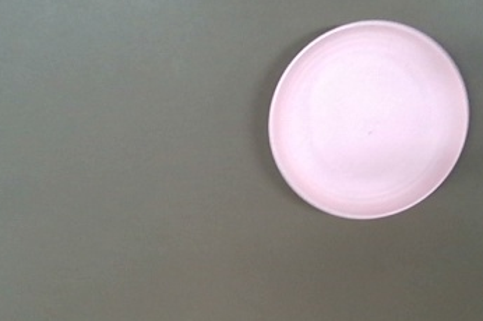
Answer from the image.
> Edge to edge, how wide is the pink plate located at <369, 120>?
About 19.9 centimeters.
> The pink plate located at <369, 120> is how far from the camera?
About 55.6 centimeters.
